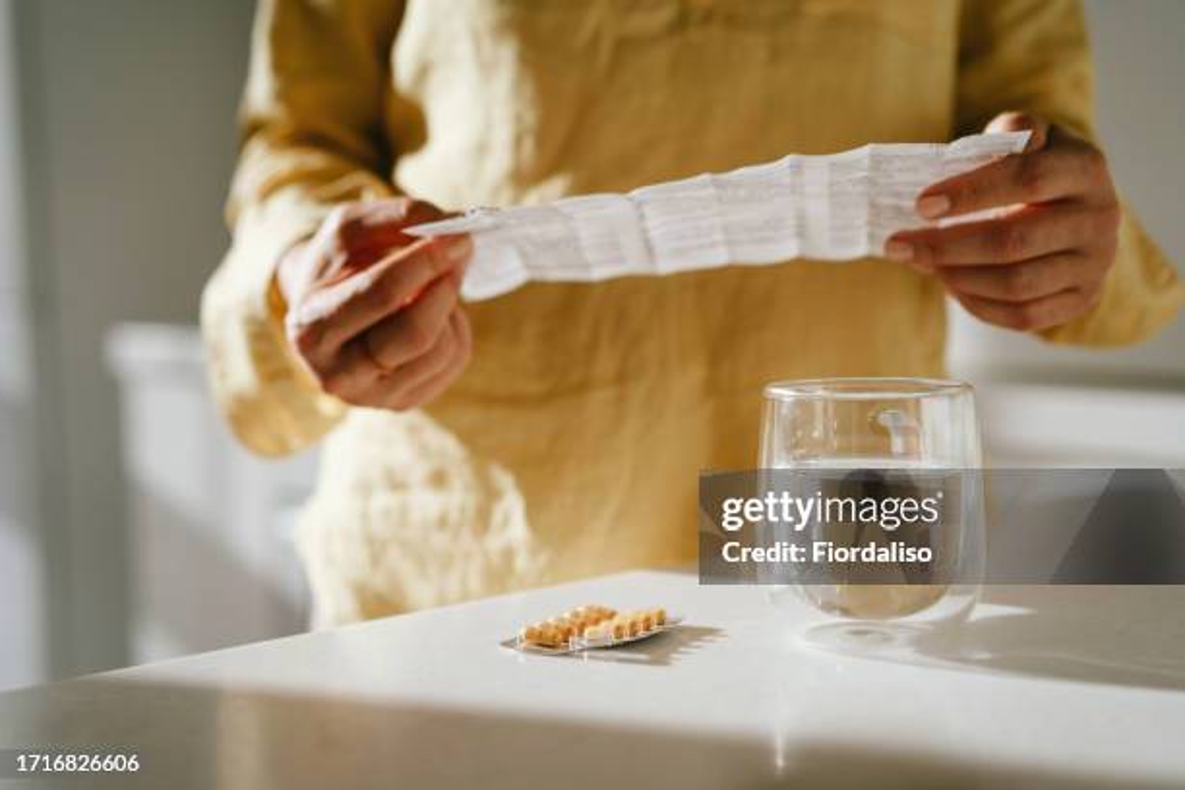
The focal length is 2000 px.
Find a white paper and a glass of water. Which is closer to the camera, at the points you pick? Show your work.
White paper: pixel (721, 219), depth ≈ 88.2 cm
Glass of water: pixel (880, 502), depth ≈ 76.8 cm
Depths: 76.8 < 88.2
Closer: glass of water
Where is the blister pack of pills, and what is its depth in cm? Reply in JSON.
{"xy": [591, 630], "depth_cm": 80.0}
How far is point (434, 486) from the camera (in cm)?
106.3
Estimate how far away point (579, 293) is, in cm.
105.1
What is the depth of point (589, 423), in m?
1.05
